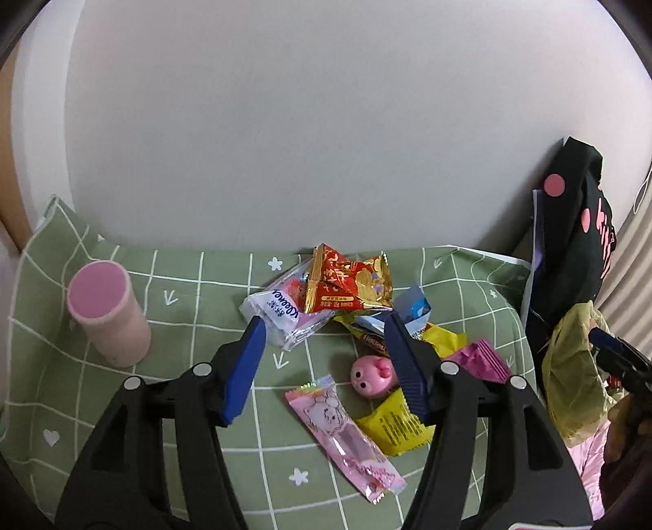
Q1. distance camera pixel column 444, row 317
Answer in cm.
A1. Approx. 26.0 centimetres

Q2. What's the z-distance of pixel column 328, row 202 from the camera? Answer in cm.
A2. Approx. 22.4 centimetres

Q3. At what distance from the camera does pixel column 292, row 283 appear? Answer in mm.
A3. Approx. 221 millimetres

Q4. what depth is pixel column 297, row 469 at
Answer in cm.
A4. Approx. 12.9 centimetres

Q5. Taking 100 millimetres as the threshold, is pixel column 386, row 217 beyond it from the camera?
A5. Yes

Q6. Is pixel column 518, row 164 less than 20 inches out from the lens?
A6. Yes

